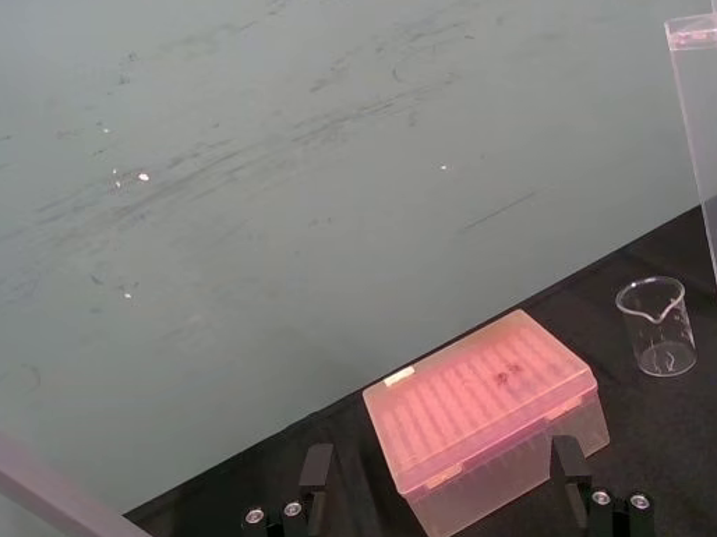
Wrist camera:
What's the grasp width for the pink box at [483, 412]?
12.0 cm
